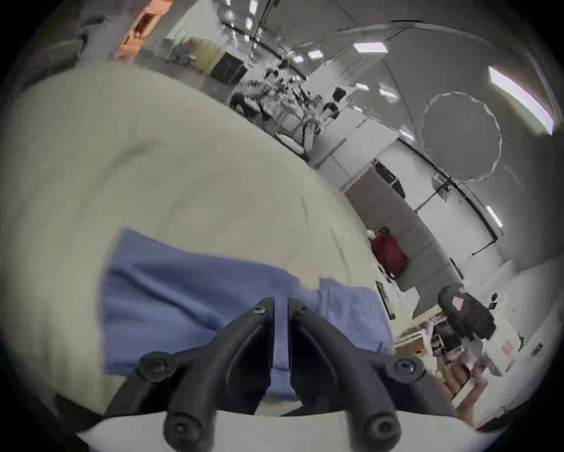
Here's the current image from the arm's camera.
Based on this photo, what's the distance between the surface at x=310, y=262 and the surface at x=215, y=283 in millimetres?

223 mm.

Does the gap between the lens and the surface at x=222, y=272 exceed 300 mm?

No.

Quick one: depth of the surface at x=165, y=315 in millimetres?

116 mm.

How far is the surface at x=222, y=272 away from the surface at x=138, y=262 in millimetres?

96 mm.

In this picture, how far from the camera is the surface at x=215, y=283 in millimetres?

171 mm.

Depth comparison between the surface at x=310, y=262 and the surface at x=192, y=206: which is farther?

The surface at x=310, y=262.

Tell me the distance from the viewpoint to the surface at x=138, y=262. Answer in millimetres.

120 mm.

